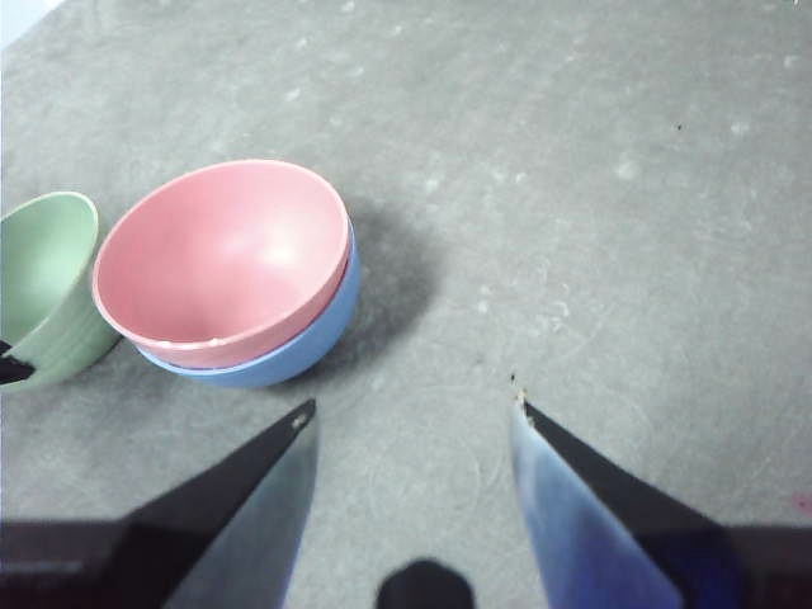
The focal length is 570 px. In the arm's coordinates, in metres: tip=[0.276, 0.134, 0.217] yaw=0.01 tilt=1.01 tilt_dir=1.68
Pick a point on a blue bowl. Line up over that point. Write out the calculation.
Blue bowl: at (319, 336)
Going straight down, the gripper lands at: (474, 586)
Error right in the image ≈ -0.075 m
Error up in the image ≈ 0.116 m
Image right, in the arm's axes = (cos(yaw), sin(yaw)) = (cos(0.01), sin(0.01)) = (1.000, 0.010)
Image up, in the arm's axes = (-sin(yaw), cos(yaw)) = (-0.010, 1.000)
Move = error right * image right + error up * image up = -0.075 * (1.000, 0.010) + 0.116 * (-0.010, 1.000) = (-0.076, 0.115) m
New position = tip + move = (0.276, 0.134) + (-0.076, 0.115) = (0.200, 0.249) m
Distance to move = sqrt((-0.076)^2 + 0.115^2) = 0.138 m
Lined up to begin with (within 0.02 m)? 0.138 >= 0.02, so no
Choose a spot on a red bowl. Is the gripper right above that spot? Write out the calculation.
Red bowl: at (222, 259)
Going straight down, the gripper lands at: (474, 586)
Error right in the image ≈ -0.163 m
Error up in the image ≈ 0.207 m
Image right, in the arm's axes = (cos(yaw), sin(yaw)) = (cos(0.01), sin(0.01)) = (1.000, 0.010)
Image up, in the arm's axes = (-sin(yaw), cos(yaw)) = (-0.010, 1.000)
Move = error right * image right + error up * image up = -0.163 * (1.000, 0.010) + 0.207 * (-0.010, 1.000) = (-0.165, 0.205) m
New position = tip + move = (0.276, 0.134) + (-0.165, 0.205) = (0.111, 0.339) m
Distance to move = sqrt((-0.165)^2 + 0.205^2) = 0.263 m
Lined up (within 0.02 m)? 0.263 >= 0.02, so no
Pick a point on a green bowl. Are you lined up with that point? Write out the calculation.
Green bowl: at (45, 279)
Going straight down, the gripper lands at: (474, 586)
Error right in the image ≈ -0.331 m
Error up in the image ≈ 0.229 m
Image right, in the arm's axes = (cos(yaw), sin(yaw)) = (cos(0.01), sin(0.01)) = (1.000, 0.010)
Image up, in the arm's axes = (-sin(yaw), cos(yaw)) = (-0.010, 1.000)
Move = error right * image right + error up * image up = -0.331 * (1.000, 0.010) + 0.229 * (-0.010, 1.000) = (-0.333, 0.226) m
New position = tip + move = (0.276, 0.134) + (-0.333, 0.226) = (-0.057, 0.360) m
Distance to move = sqrt((-0.333)^2 + 0.226^2) = 0.402 m
Lined up (within 0.02 m)? 0.402 >= 0.02, so no
